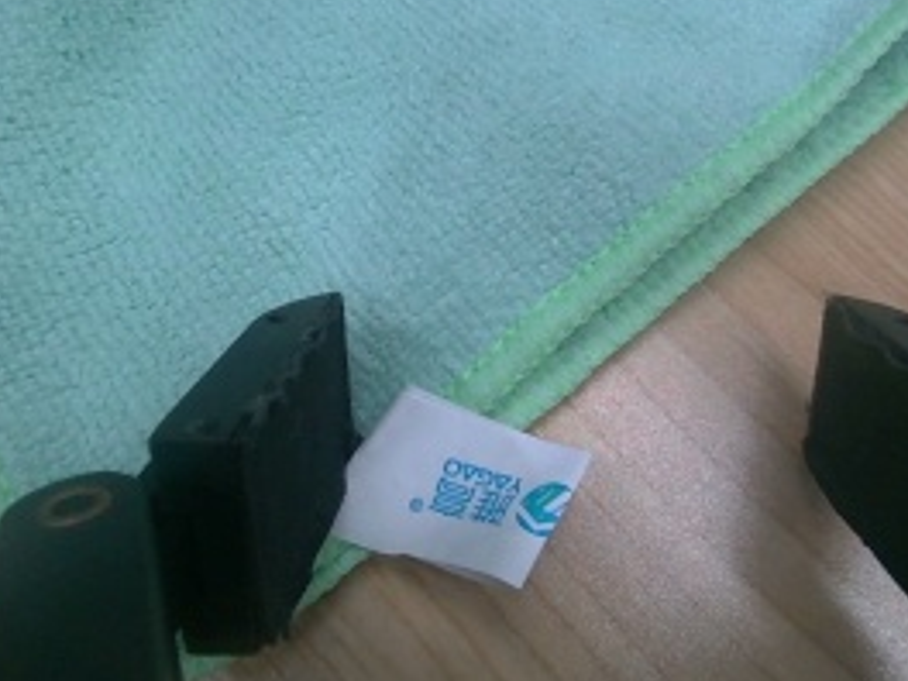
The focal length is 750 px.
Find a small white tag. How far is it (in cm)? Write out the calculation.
Pixel: (462, 486)
Endpoints: (432, 561), (483, 422)
Apparent size = sqrt((483 - 432)^2 + (561 - 422)^2) = 148 px
Actual size: about 1.9 cm
Depth = focal length * actual size / apparent size = 750 * 1.9 / 148 = 9.6 cm
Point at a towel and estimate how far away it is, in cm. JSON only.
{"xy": [445, 104], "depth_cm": 12.8}
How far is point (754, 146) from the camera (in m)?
0.120
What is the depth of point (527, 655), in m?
0.097
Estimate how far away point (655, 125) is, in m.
0.125
